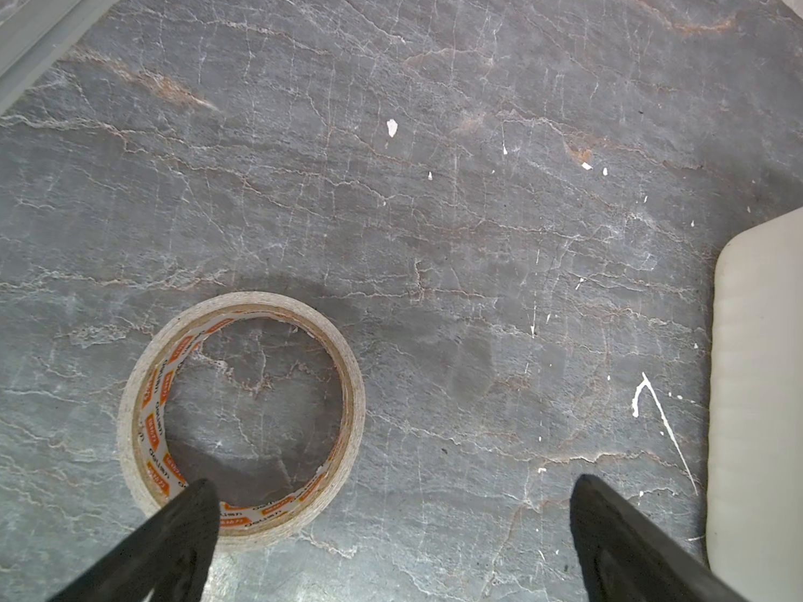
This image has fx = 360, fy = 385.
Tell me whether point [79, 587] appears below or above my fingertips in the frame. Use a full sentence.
Point [79, 587] appears below the fingertips in the frame.
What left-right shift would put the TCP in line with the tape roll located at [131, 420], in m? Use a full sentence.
The left/right gap between the gripper fingers and the tape roll located at [131, 420] measures 0.097 metres left.
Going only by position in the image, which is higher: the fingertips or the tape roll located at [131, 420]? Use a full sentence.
The tape roll located at [131, 420] is higher in the image.
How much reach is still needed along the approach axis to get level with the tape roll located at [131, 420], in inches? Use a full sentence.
The forward distance from the fingertips along the gripper's pointing direction to the tape roll located at [131, 420] is 1.5 inches.
